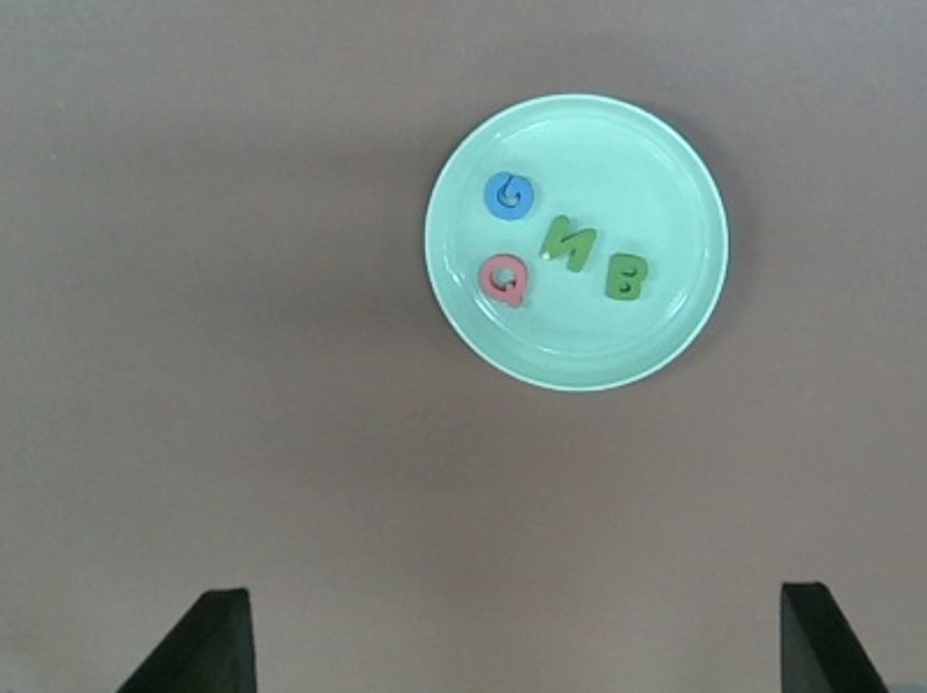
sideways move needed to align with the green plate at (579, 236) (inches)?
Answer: 0.7 to the right
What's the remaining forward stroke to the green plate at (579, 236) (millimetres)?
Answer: 448
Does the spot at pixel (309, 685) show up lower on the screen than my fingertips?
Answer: yes
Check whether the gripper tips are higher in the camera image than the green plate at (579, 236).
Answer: no
